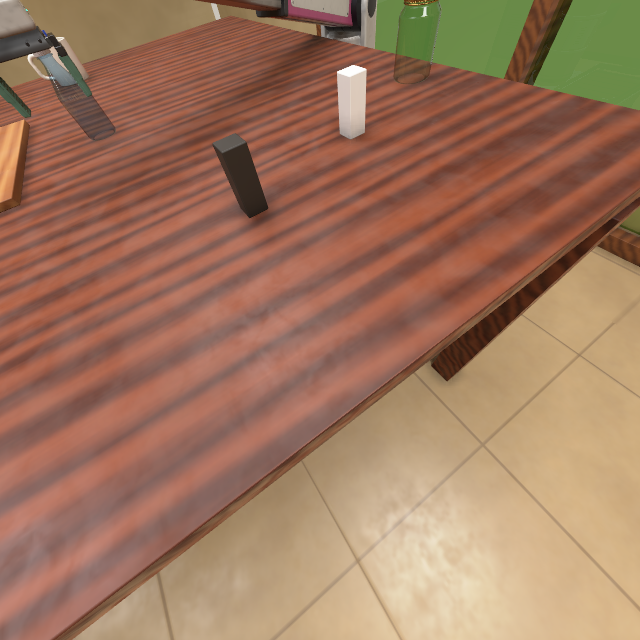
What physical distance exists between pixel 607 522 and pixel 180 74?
1999mm

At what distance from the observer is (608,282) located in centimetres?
121.4

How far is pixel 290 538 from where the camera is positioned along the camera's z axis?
0.869 metres

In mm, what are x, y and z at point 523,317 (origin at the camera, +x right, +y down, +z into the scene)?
(962, -12, 1176)

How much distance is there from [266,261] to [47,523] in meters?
0.318

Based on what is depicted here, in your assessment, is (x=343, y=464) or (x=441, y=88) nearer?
(x=441, y=88)

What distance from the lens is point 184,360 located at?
27.1cm

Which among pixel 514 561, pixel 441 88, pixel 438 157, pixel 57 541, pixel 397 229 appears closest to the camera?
pixel 57 541

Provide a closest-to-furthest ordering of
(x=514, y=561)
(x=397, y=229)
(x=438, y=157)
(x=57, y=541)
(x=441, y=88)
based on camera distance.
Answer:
(x=57, y=541)
(x=397, y=229)
(x=438, y=157)
(x=441, y=88)
(x=514, y=561)

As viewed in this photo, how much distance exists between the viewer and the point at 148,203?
1.446ft

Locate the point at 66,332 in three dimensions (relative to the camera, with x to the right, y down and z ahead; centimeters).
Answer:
(-31.7, 1.6, 31.2)

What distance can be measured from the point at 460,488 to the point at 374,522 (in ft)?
1.073

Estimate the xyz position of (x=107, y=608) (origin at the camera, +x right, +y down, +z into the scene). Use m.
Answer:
(-0.176, 0.239, 0.206)

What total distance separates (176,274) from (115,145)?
515 mm

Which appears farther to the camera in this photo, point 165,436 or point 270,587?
point 270,587

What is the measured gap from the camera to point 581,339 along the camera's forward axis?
109.2cm

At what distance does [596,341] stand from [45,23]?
6247 mm

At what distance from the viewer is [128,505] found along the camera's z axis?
0.207 m

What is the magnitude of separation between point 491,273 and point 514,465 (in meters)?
0.986

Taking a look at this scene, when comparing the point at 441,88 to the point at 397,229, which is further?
the point at 441,88

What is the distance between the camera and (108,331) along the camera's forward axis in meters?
0.304

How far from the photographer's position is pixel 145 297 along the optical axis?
326mm

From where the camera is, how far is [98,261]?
14.77 inches
